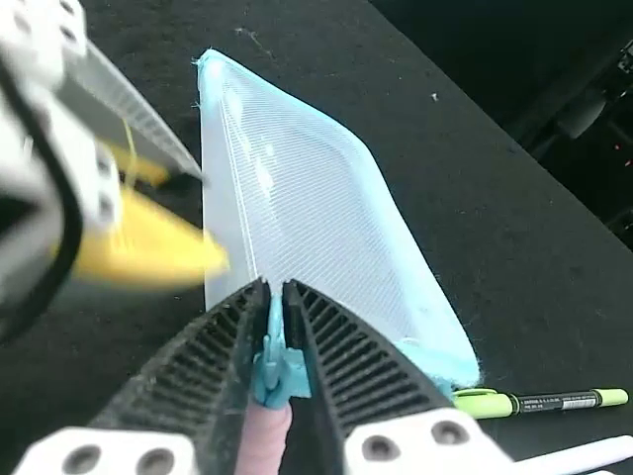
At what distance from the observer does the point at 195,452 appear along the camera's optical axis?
2.91 inches

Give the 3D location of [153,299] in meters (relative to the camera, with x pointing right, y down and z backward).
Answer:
(-0.081, 0.029, -0.212)

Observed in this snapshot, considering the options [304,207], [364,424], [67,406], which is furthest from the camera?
[304,207]

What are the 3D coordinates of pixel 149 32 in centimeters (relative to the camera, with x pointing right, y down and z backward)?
(-12.6, -14.8, -32.3)

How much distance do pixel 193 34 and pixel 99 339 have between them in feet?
0.815

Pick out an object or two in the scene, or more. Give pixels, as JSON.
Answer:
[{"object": "pouch", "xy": [298, 228]}]

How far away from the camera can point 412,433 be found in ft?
0.258

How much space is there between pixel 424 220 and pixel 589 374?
0.149m

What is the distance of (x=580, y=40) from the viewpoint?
0.525 metres

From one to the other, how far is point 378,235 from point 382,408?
0.635ft

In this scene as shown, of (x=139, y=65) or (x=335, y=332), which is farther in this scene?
(x=139, y=65)

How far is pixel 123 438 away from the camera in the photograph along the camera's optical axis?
75 mm

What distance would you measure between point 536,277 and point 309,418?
0.217 metres

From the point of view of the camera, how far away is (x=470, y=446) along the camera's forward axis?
7.6 centimetres

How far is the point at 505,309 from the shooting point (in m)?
0.302

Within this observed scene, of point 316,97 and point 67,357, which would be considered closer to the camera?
point 67,357

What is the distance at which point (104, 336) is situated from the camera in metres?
0.194

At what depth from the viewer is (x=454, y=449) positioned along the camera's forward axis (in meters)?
0.076
